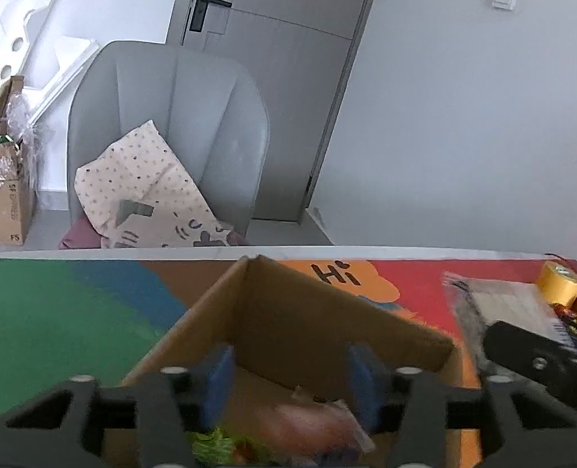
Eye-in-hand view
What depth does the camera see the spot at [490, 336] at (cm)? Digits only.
15.5
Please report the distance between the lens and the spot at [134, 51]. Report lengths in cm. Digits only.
89.2
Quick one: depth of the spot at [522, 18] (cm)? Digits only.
104.6
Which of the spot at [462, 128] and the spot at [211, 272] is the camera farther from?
spot at [462, 128]
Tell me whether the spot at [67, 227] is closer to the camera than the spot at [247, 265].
nope
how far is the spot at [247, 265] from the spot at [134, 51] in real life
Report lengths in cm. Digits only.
83.7
